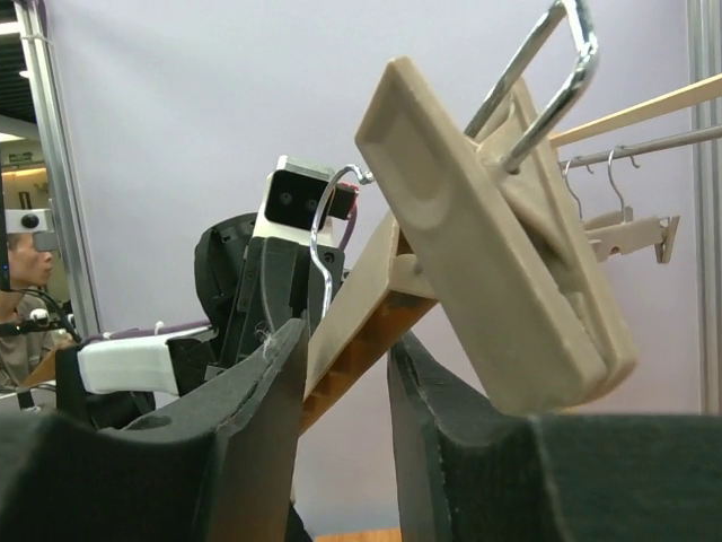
Input: How far away does point <425, 108> sit from the point where this was shot? Answer in a sentence.
Output: Its depth is about 0.070 m.
Input: What's the distance between point <225, 123> and point <264, 67>? Answer in a sentence.
Output: That's roughly 0.107 m.
Input: Estimate the distance between the camera and point <510, 183>. Tell me briefly.
Output: Somewhere near 0.071 m.
Input: Estimate the camera's range to point <623, 201>. Tell me briefly.
Output: Close to 0.729 m.
